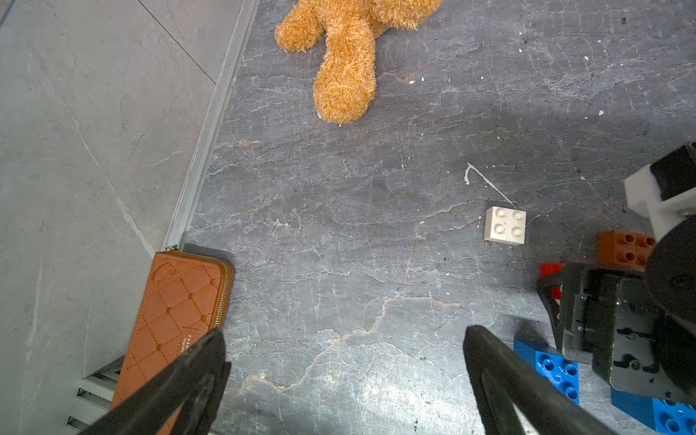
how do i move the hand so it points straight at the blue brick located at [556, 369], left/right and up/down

Adjust 173 mm to the right and 113 mm down.

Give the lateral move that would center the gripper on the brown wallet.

183 mm to the left, roughly.

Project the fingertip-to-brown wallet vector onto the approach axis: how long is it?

That'd be 153 mm.

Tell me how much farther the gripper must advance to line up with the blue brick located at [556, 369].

Something like 60 mm.

